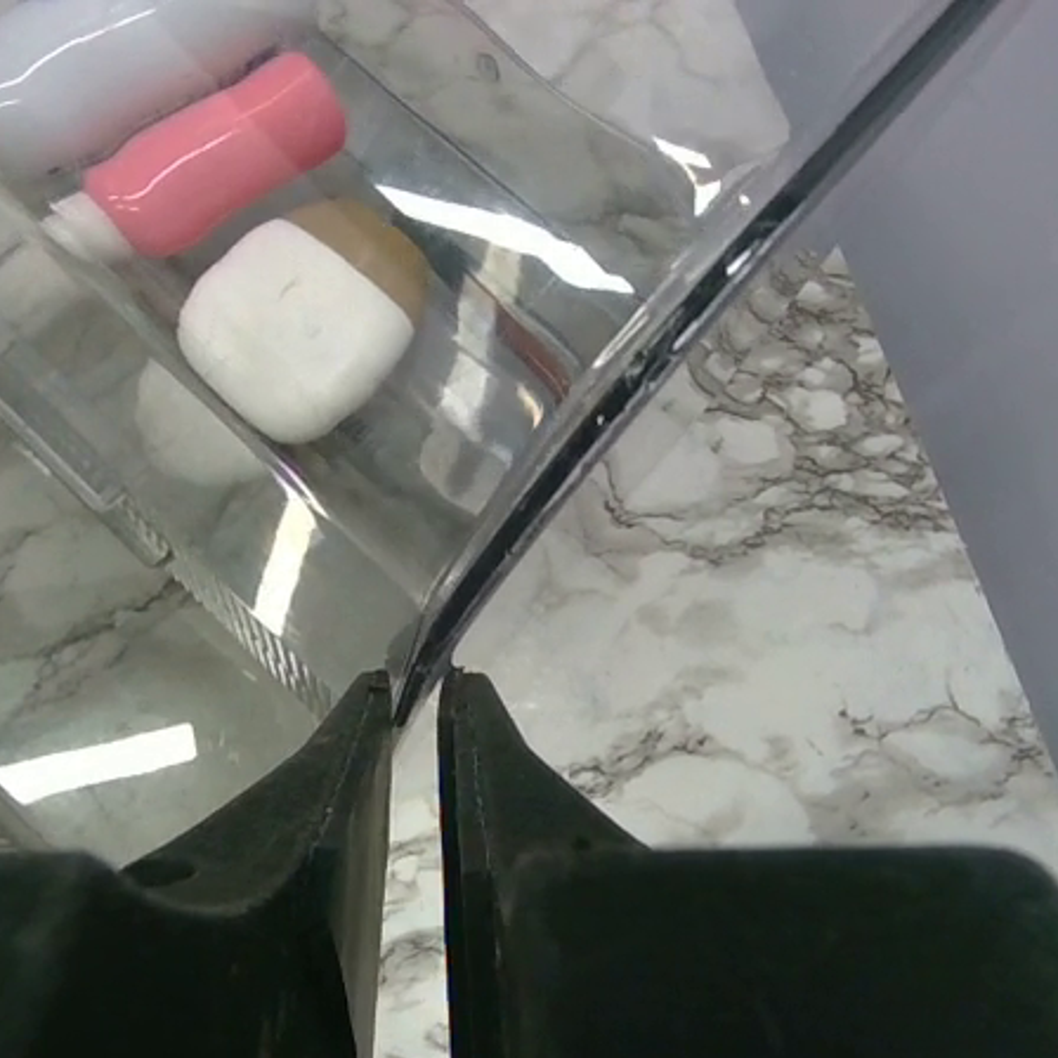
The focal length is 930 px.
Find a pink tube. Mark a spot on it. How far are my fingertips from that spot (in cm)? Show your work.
Where the fingertips would meet: at (429, 695), depth: about 14.9 cm
Pink tube: at (218, 147), depth: about 26.1 cm
Ahead = object depth - fingertip depth = 26.1 - 14.9 = 11.2 cm
Right of the fingertips: about -6.4 cm
Down from the fingertips: about -14.0 cm
Straight-line distance = sqrt(ahead^2 + right^2 + down^2) = sqrt(11.2^2 + (-6.4)^2 + (-14.0)^2) = 19.0 cm
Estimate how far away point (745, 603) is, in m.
0.41
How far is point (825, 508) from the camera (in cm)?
42.7
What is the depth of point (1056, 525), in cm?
41.2
